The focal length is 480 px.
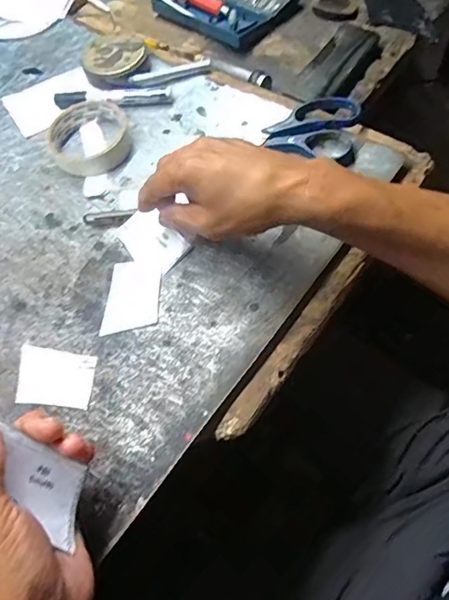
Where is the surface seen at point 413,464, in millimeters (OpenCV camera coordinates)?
(196, 170, 502)

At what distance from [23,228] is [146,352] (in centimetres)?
18.7

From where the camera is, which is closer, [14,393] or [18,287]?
[14,393]

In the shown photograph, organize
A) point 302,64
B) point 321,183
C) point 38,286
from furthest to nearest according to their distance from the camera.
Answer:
point 302,64
point 38,286
point 321,183

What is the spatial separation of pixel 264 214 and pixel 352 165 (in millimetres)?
157

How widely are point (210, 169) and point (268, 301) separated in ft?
0.390

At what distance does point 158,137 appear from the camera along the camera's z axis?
1.639ft

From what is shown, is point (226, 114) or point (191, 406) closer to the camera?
point (191, 406)

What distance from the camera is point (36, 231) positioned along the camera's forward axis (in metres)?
0.459

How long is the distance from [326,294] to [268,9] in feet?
1.411

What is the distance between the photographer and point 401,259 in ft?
1.145

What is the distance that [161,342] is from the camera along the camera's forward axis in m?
0.392

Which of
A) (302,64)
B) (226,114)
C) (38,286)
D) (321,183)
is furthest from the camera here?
(302,64)

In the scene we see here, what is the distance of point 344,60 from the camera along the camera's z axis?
21.41 inches

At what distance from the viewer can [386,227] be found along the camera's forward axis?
1.063 ft

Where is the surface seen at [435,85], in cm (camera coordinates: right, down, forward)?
(38.0, -38.6, 85.0)

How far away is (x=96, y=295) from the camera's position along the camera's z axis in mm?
419

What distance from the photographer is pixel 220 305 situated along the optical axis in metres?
0.399

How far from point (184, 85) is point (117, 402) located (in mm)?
355

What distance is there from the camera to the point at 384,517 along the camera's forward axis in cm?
50.4

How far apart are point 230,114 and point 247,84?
0.172 feet

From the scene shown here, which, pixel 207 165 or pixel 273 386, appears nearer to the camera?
pixel 207 165

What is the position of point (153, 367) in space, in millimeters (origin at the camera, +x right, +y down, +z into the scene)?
(-56, 53, 382)
